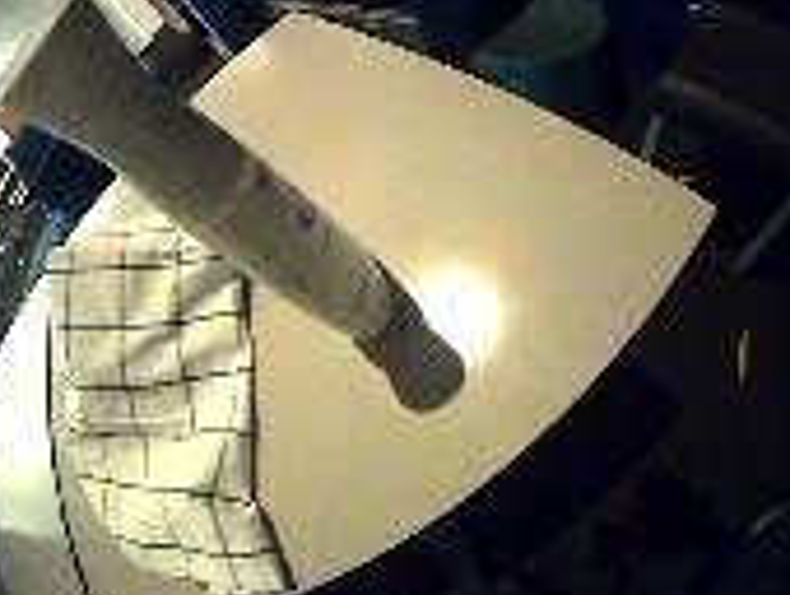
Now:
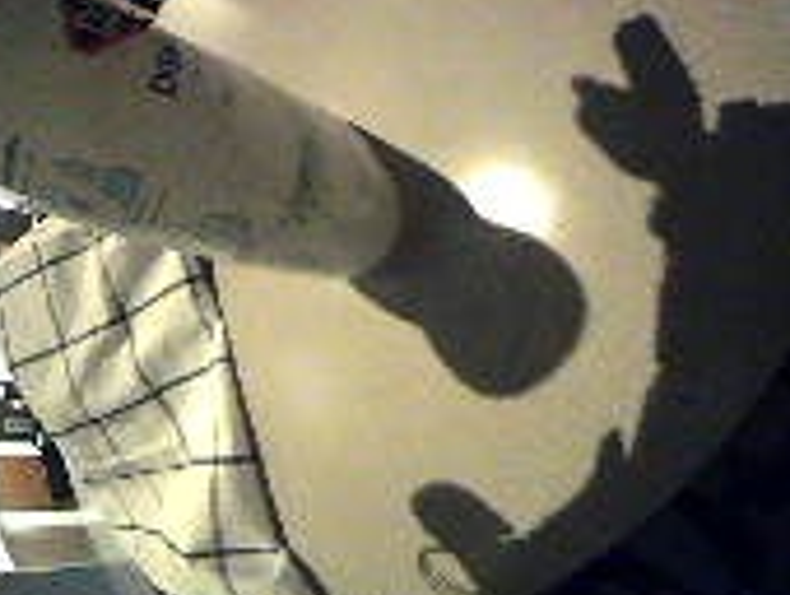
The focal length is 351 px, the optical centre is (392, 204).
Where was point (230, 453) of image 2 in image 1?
[239, 428]
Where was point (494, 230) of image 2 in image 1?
[432, 333]
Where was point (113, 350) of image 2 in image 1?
[162, 342]
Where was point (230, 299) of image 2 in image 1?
[261, 331]
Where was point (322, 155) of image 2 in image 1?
[363, 276]
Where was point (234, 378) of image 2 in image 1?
[252, 381]
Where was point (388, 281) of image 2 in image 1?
[373, 342]
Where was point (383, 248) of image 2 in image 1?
[377, 329]
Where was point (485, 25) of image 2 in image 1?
[457, 230]
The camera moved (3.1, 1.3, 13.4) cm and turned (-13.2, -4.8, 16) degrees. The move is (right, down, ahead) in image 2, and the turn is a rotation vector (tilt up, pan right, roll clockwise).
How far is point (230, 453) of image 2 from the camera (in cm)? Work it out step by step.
In image 1: (239, 428)
Lens distortion: too large to triangulate
Estimated depth ≈ 15.0 cm
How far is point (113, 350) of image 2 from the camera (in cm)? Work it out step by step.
In image 1: (162, 342)
Lens distortion: too large to triangulate
Estimated depth ≈ 17.8 cm
